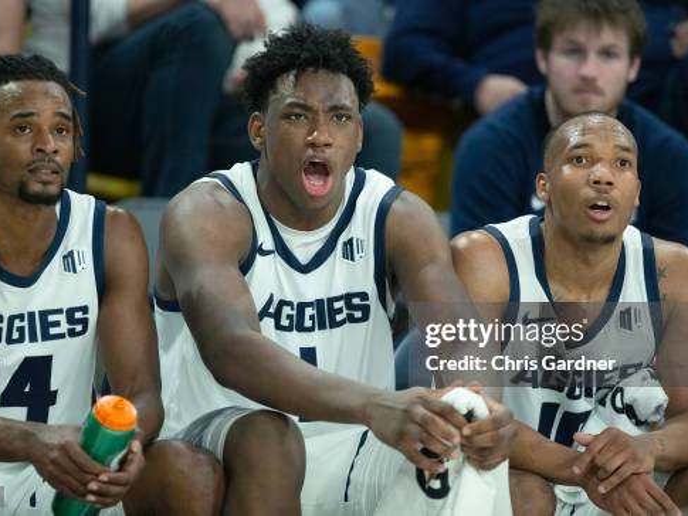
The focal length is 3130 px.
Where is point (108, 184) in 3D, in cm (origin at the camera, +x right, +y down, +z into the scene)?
(-90, -28, 1198)

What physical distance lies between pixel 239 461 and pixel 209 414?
63 centimetres

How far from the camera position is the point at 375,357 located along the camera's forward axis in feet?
28.5

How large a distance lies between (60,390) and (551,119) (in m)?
3.13

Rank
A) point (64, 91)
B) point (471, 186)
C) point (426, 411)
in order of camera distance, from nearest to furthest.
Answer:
point (426, 411) → point (64, 91) → point (471, 186)

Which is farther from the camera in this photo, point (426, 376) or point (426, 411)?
point (426, 376)

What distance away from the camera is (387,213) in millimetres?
8696

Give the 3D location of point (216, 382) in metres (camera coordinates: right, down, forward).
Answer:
(-0.35, 0.34, 8.46)

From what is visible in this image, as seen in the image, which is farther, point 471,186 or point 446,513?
point 471,186

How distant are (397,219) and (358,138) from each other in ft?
0.87

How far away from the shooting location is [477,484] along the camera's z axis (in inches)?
287

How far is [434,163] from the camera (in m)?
13.1

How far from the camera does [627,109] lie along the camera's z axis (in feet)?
35.7

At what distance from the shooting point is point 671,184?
10.7 m

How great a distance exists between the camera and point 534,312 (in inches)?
338

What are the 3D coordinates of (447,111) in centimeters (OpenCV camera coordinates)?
(43, -61, 1304)

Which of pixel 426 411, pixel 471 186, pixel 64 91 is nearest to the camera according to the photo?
pixel 426 411

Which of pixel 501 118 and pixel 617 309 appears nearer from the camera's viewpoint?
pixel 617 309

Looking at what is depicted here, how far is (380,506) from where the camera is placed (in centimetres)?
756

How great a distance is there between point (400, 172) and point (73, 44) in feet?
7.22

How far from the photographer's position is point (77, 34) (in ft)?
36.5

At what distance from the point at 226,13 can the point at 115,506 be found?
4073mm

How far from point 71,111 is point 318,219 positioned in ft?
2.57
